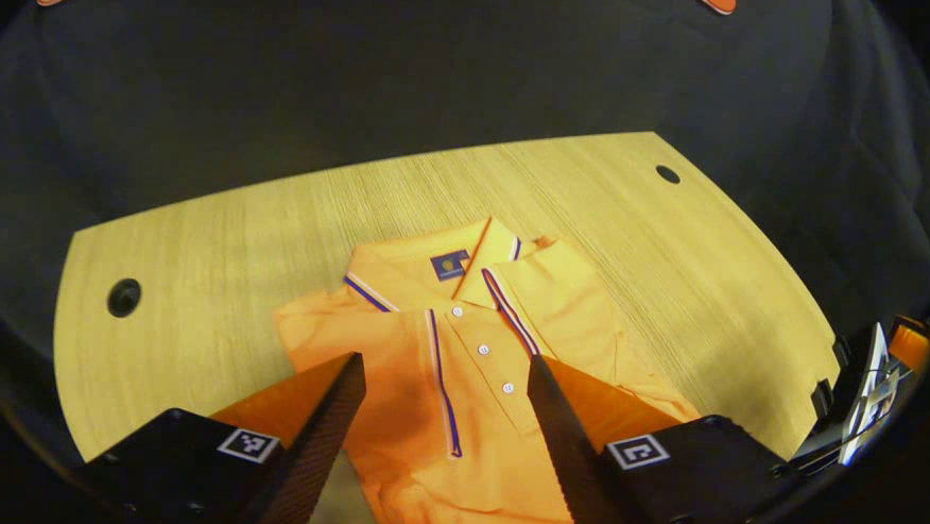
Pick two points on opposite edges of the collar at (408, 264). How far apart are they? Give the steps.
Actual size: about 15.6 cm
Edges: (348, 266), (505, 262)
Apparent size = sqrt((505 - 348)^2 + (266 - 262)^2) = 157 px
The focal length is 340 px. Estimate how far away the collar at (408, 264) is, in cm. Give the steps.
Depth = focal length * actual size / apparent size = 340 * 15.6 / 157 = 33.8 cm
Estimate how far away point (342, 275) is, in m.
0.325
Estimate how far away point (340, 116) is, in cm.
36.9
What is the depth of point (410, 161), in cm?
46.4
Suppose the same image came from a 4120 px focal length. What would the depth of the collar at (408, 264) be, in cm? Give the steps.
Depth = focal length * actual size / apparent size = 4120 * 15.6 / 157 = 409.4 cm
